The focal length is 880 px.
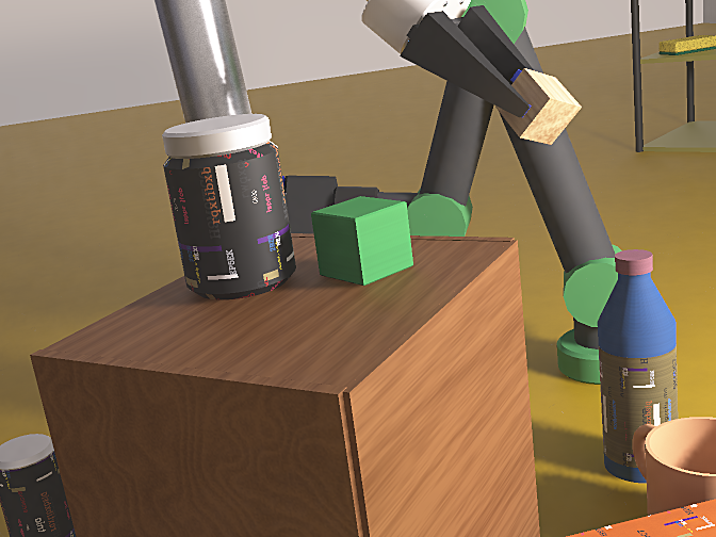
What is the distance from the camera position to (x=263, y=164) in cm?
51.4

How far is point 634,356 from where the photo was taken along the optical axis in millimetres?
751

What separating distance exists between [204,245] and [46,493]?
301 millimetres

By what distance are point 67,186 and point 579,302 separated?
2068 mm

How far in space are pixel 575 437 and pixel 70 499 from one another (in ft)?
1.742

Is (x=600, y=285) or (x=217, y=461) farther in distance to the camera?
(x=600, y=285)

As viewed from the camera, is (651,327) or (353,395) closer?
(353,395)

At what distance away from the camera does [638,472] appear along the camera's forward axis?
784 millimetres

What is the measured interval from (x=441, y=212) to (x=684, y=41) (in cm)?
125.7

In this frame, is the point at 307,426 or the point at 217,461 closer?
the point at 307,426

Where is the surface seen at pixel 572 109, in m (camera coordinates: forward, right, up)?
(0.713, 0.171, 0.127)

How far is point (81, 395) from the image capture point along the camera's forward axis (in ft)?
1.544

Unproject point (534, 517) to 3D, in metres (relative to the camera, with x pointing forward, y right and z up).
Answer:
(0.626, 0.124, -0.175)

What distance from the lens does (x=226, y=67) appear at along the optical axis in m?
0.824

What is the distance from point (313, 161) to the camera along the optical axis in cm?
252.5

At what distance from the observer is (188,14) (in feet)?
2.634

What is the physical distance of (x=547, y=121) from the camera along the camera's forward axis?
71.2 centimetres
